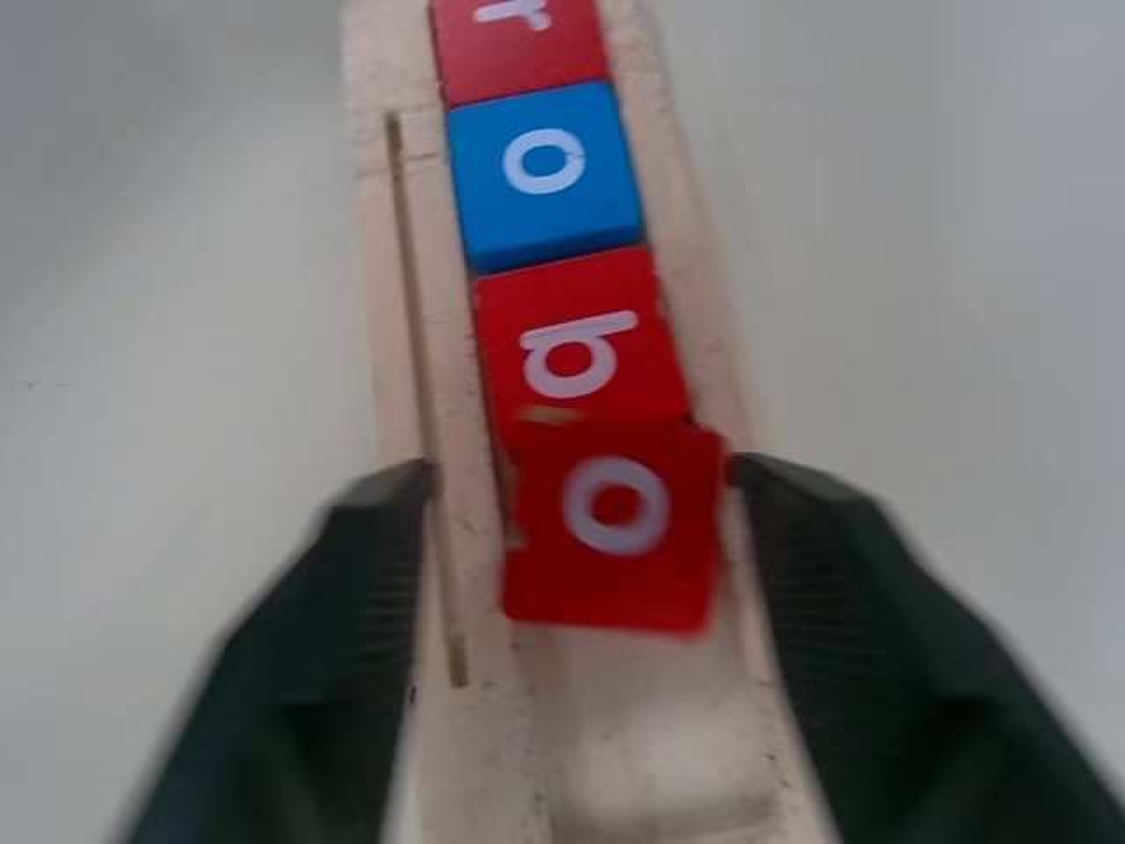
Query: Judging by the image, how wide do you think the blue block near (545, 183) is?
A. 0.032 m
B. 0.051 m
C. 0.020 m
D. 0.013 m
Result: A
